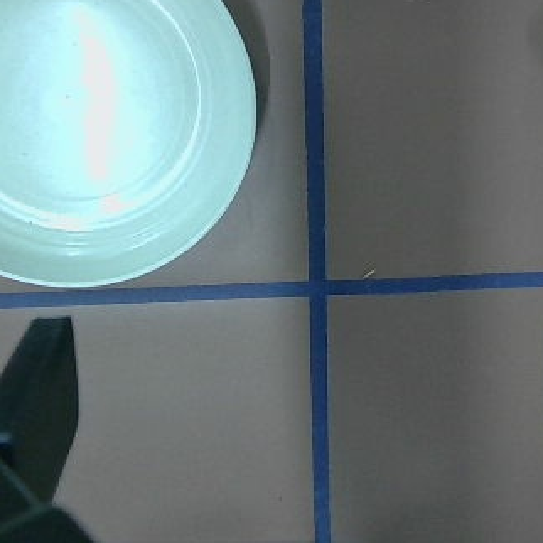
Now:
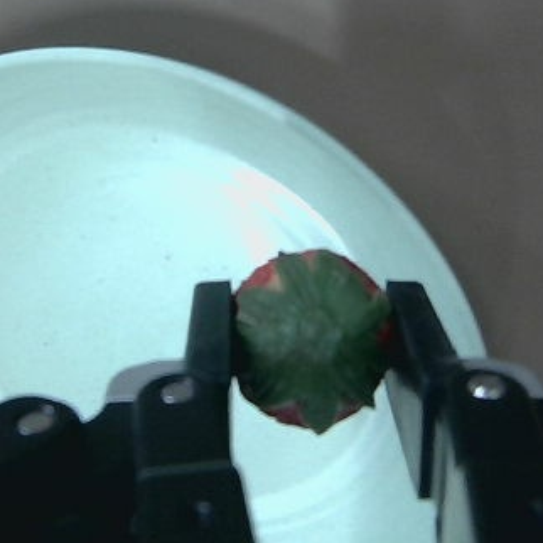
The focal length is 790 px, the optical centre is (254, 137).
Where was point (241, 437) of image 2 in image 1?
[123, 161]
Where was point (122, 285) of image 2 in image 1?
[47, 65]
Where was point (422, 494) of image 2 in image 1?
on the gripper
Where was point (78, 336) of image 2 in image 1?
[18, 105]
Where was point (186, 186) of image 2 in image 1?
out of view
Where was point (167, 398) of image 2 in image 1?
on the gripper
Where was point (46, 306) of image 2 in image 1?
out of view
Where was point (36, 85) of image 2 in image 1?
out of view
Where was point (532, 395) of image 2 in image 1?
on the gripper
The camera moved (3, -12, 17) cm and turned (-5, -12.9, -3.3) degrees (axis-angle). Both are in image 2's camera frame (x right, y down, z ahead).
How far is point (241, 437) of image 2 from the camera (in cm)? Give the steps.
In image 1: (123, 161)
Lens distortion: small
Without the rotation = (123, 161) rotated by (5, 12.9, 3.3) degrees = (303, 89)
Disparity in y = 89 - 437 = -348 px
Pixels from centre = 89 - 137 = -48 px
Depth = (focal length * move down - pixels from centre * move ahead) / disparity = (790 * (-12) - (-48) * 17) / (-348) = (-9480 - (-816)) / (-348) = -8664 / (-348) = 24.9 cm
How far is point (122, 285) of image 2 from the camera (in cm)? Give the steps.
In image 1: (47, 65)
Lens distortion: small
Without the rotation = (47, 65) rotated by (5, 12.9, 3.3) degrees = (234, -9)
Disparity in y = -9 - 285 = -294 px
Pixels from centre = -9 - 137 = -146 px
Depth = (focal length * move down - pixels from centre * move ahead) / disparity = (790 * (-12) - (-146) * 17) / (-294) = (-9480 - (-2482)) / (-294) = -6998 / (-294) = 23.8 cm
